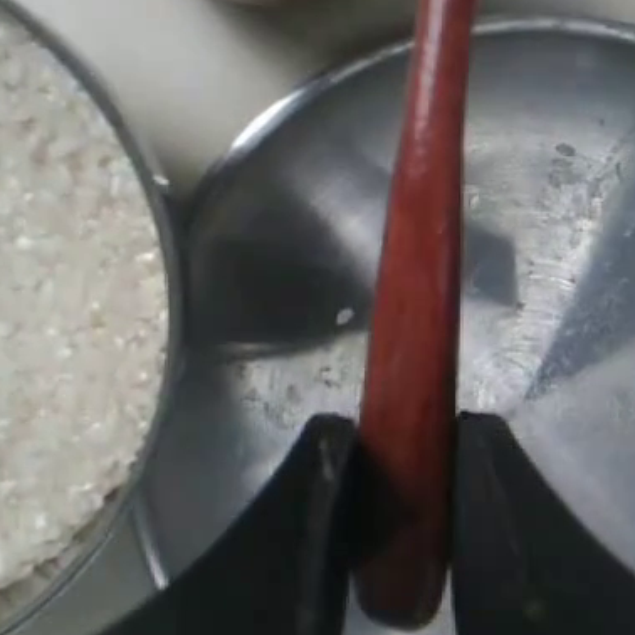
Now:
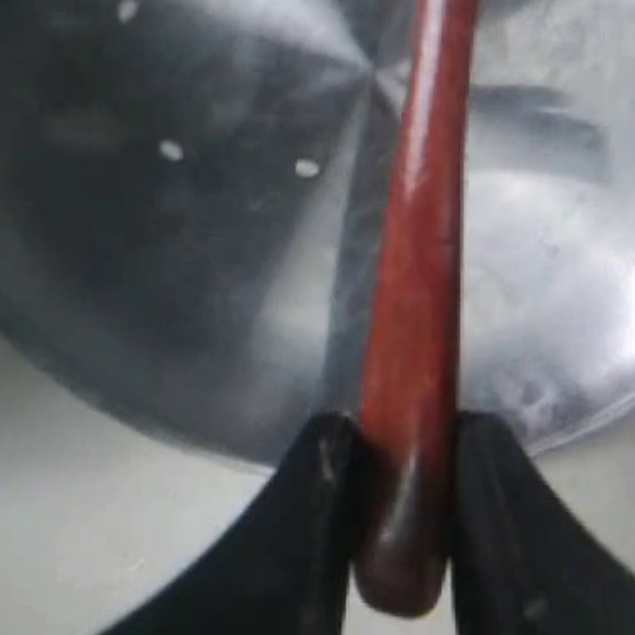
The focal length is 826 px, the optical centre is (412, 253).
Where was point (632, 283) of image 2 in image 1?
out of view
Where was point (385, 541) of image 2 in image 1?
moved
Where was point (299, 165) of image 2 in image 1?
hidden
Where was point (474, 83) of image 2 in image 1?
[580, 427]
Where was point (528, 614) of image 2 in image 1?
on the gripper
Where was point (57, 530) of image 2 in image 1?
out of view
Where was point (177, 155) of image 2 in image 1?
hidden
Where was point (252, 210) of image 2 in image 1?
hidden
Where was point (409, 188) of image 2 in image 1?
moved
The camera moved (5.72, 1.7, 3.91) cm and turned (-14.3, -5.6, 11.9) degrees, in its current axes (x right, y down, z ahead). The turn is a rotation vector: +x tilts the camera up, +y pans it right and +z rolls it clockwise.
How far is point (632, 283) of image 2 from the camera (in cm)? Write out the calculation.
In image 1: out of view, so can't triangulate
Estimated depth ≈ 20.0 cm
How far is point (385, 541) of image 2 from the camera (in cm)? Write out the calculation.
In image 1: it moved, so can't triangulate
Estimated depth ≈ 10.6 cm
